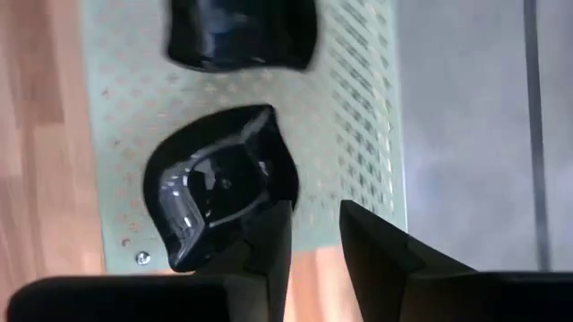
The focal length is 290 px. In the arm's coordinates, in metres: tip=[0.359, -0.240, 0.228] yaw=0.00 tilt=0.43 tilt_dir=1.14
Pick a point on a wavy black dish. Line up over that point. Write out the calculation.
Wavy black dish: at (221, 174)
Going straight down, the gripper lands at: (287, 194)
Error right in the picture ~ -0.040 m
Error up in the picture ~ 0.013 m
Picture right, in the arm's axes = (cos(yaw), sin(yaw)) = (cos(0.00), sin(0.00)) = (1.000, 0.000)
Picture up, in the arm's axes = (-sin(yaw), cos(yaw)) = (0.000, 1.000)
Move = error right * picture right + error up * picture up = -0.040 * (1.000, 0.000) + 0.013 * (0.000, 1.000) = (-0.040, 0.013) m
New position = tip + move = (0.359, -0.240) + (-0.040, 0.013) = (0.319, -0.227) m
Length of the move = sqrt((-0.040)**2 + 0.013**2) = 0.042 m
Lined up before moving (within 0.02 m)? 0.042 >= 0.02, so no
